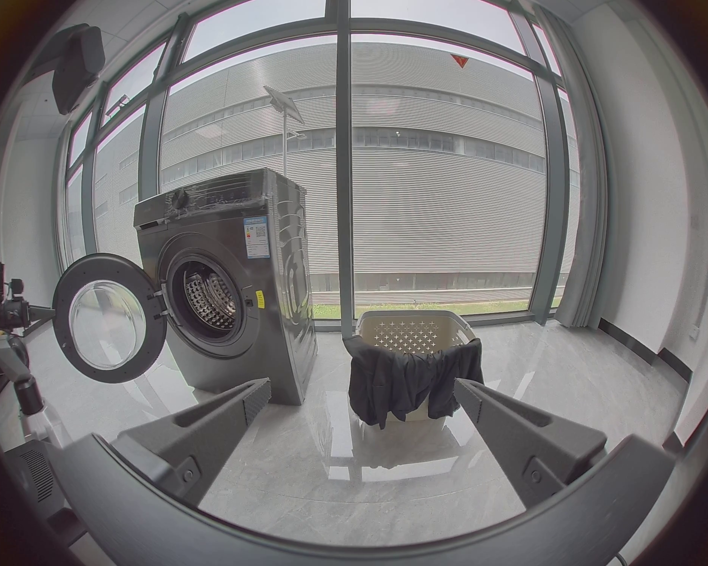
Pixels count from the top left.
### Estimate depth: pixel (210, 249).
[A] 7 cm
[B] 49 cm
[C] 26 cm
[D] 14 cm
B

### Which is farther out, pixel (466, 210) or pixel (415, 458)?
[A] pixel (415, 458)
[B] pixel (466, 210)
B

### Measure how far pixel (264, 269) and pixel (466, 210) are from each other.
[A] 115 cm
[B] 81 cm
A

